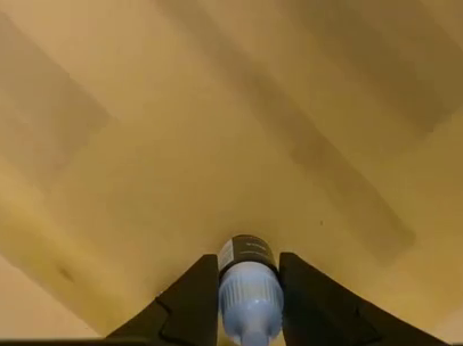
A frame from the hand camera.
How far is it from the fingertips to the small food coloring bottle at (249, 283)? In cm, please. about 1.9 centimeters
